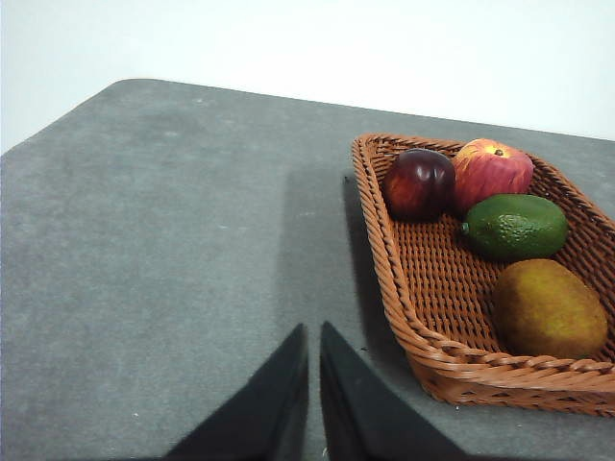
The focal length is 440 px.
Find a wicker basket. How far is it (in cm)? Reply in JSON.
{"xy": [436, 287], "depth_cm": 32.2}
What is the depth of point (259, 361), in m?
0.255
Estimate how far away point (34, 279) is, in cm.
28.6
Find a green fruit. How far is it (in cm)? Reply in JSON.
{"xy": [506, 226], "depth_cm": 33.4}
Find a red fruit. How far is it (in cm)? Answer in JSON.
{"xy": [419, 180], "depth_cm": 36.6}
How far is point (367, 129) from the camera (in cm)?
63.1
